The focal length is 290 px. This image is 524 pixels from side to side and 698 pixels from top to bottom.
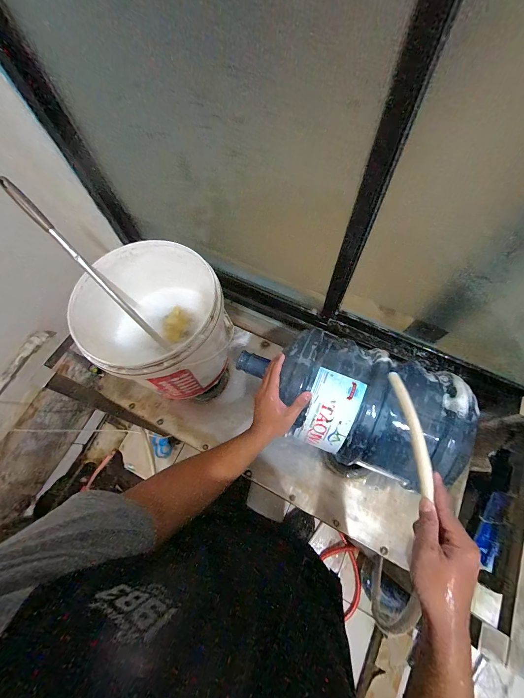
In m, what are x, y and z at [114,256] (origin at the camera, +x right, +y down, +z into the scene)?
(-0.329, -0.205, 0.647)

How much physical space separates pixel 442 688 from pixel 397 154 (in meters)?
0.623

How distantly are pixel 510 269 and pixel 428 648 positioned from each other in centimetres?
76.1

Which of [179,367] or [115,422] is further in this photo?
[115,422]

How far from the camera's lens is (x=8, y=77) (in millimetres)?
588

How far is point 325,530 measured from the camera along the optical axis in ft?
4.135

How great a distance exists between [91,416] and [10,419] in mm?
346

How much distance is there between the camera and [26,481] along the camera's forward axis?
1.179 m

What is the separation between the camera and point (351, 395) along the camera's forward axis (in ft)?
1.813

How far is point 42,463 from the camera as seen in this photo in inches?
47.92

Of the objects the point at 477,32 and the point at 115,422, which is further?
the point at 115,422

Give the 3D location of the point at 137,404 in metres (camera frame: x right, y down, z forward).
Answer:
(-0.346, 0.155, 0.808)

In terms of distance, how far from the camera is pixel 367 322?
80.3cm

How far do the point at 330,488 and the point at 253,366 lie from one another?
35.3cm

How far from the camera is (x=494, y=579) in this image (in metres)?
0.504

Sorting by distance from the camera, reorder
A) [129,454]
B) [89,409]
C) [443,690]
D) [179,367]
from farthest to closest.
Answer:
[129,454], [89,409], [179,367], [443,690]

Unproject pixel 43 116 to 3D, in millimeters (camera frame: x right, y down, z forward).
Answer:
(-488, -520, 649)

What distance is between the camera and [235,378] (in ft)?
2.708

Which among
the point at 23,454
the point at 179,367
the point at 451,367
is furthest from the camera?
the point at 23,454

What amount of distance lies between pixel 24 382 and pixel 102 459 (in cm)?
58.3

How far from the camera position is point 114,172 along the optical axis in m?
0.743

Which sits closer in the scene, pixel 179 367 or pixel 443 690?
pixel 443 690

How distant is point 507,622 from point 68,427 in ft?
4.848
